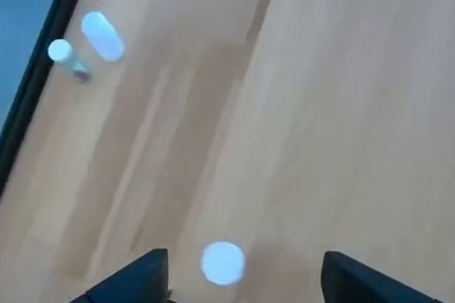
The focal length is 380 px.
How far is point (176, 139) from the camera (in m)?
0.47
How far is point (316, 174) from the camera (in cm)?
29.3
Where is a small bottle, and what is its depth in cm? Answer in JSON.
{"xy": [61, 54], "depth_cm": 43.3}
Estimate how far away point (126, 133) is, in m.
0.47
